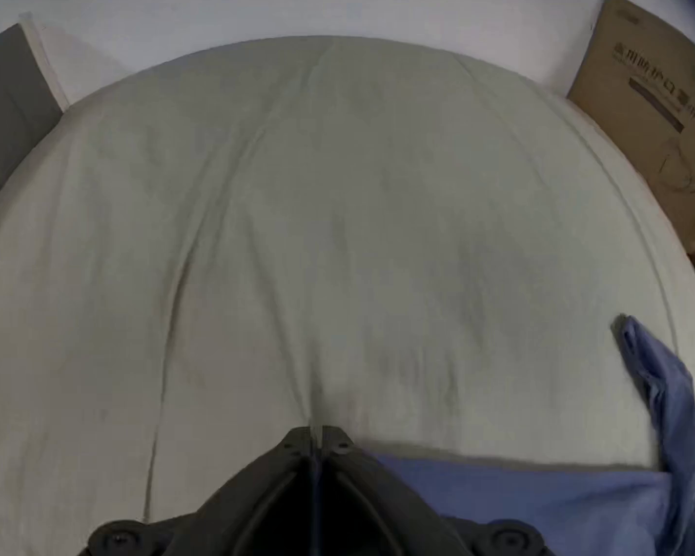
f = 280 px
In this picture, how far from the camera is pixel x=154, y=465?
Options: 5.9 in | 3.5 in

3.5 in

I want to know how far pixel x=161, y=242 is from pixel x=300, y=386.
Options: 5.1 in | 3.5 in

5.1 in

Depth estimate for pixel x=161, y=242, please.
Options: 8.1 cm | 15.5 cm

15.5 cm

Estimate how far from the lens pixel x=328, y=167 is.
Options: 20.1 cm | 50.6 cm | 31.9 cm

20.1 cm

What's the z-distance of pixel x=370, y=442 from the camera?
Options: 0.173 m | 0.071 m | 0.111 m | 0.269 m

0.111 m

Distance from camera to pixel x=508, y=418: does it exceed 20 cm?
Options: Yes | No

No

